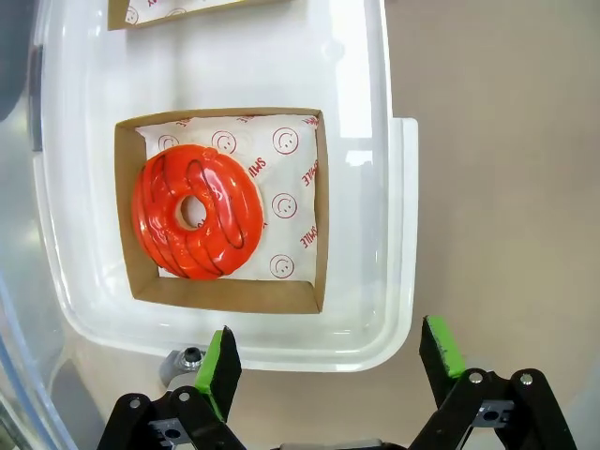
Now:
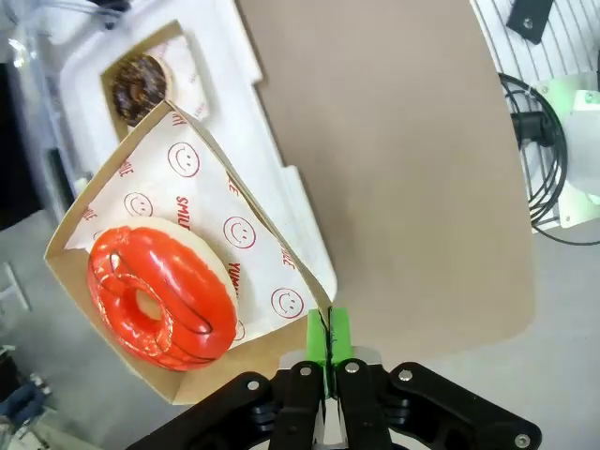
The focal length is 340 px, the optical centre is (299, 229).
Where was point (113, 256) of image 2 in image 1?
moved
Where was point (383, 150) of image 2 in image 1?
[525, 148]
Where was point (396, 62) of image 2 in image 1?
[560, 47]
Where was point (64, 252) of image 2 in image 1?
moved
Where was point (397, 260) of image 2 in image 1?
[487, 307]
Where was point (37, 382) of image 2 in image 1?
out of view
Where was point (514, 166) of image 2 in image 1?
out of view
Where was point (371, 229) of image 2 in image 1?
[475, 255]
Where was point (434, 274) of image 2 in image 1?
[519, 333]
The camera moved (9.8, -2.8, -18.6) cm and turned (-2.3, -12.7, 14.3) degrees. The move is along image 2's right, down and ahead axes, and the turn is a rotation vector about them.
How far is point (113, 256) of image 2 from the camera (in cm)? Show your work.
Same point in image 1: it moved, so can't triangulate
Depth by eye ≈ 14.5 cm
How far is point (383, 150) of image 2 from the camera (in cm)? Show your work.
Same point in image 1: (525, 148)
Lens distortion: too large to triangulate
Depth by eye ≈ 35.2 cm
